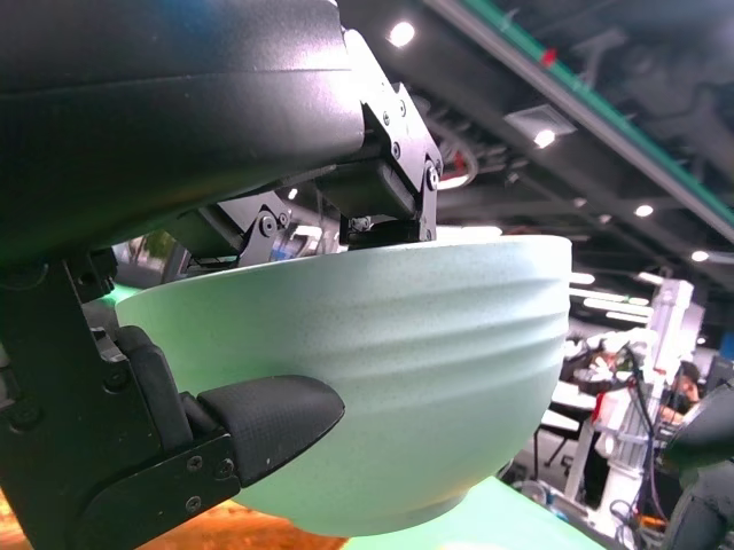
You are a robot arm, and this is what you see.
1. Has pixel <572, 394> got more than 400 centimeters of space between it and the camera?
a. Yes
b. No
b
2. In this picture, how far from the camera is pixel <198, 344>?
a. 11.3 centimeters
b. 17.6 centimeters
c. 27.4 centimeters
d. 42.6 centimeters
a
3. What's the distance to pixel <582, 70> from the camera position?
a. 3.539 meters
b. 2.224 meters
a
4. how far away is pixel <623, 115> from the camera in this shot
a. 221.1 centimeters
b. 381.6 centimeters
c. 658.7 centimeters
b
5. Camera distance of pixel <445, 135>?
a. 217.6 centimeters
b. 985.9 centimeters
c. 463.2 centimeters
c
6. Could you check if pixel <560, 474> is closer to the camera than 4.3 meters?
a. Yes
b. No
a
